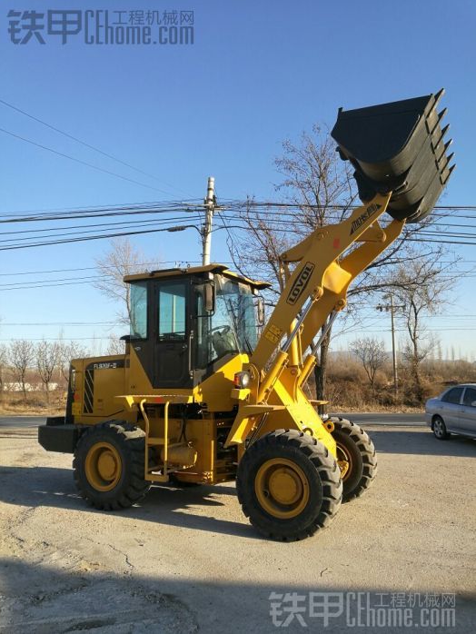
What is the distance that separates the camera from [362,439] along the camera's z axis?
24.0 ft

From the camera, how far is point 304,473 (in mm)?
5641

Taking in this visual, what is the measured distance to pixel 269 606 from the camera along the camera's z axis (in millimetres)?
4035

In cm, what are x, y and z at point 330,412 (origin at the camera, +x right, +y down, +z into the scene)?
(422, 439, 2369)

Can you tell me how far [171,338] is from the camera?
7210mm

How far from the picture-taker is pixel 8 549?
5.40 meters

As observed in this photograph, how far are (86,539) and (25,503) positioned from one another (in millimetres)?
2148

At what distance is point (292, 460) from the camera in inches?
225

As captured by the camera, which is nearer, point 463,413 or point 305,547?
point 305,547

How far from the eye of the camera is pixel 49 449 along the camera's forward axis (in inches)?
313

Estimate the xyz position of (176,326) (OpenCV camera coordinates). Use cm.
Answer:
(-85, 13, 719)

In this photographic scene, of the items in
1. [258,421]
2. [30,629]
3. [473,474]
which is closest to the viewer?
[30,629]

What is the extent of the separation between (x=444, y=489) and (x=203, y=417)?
4040mm

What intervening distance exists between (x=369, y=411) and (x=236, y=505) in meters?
19.5

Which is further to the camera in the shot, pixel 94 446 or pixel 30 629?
pixel 94 446

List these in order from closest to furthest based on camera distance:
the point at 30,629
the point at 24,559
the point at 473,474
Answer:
the point at 30,629 < the point at 24,559 < the point at 473,474

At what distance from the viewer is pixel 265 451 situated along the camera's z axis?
5.86 metres

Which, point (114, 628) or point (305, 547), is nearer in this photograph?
point (114, 628)

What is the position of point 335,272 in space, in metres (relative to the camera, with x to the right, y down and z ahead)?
(1.27, -0.57, 6.72)

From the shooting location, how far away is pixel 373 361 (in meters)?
40.3

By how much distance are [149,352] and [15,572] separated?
330cm

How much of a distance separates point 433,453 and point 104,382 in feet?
24.6

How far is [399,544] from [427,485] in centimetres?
315
